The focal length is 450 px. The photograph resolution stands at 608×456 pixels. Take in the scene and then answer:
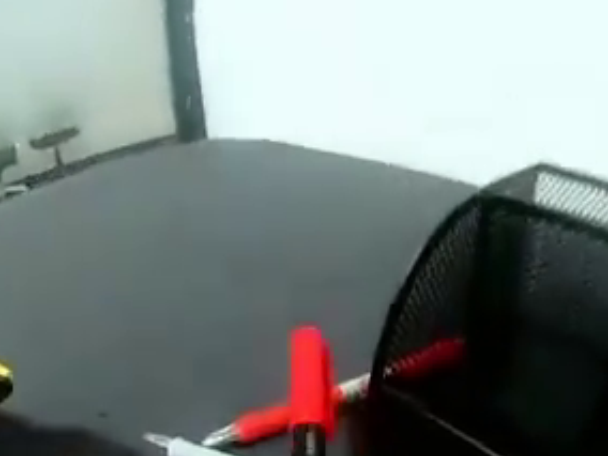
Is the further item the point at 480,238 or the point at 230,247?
the point at 230,247

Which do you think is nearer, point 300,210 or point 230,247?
point 230,247

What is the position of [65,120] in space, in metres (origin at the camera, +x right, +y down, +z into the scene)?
(-0.462, -0.225, 0.789)

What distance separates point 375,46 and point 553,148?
0.898 feet

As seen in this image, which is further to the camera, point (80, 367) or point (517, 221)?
point (80, 367)

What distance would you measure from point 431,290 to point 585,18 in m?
0.408

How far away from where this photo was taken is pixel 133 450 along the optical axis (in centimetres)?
17.7

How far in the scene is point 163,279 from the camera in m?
0.336

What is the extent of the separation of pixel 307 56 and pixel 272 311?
51.4cm

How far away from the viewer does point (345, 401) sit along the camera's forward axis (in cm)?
19.9

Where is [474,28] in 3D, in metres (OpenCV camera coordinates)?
(0.195, -0.242, 0.475)

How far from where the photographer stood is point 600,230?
5.44 inches

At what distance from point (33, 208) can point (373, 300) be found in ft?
1.711

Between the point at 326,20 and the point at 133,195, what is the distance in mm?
373

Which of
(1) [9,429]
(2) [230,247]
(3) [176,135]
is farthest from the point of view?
(3) [176,135]

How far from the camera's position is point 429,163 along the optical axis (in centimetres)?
58.3

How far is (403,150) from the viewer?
61.0 centimetres

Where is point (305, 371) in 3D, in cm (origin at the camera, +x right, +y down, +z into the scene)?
(0.0, 4.9, 15.1)

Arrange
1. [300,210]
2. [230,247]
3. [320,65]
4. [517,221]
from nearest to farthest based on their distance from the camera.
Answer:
[517,221] → [230,247] → [300,210] → [320,65]

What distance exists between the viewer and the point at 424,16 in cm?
51.7

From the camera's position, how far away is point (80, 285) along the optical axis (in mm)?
336

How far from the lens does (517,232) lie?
166 millimetres

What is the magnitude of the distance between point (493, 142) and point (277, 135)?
1.302ft
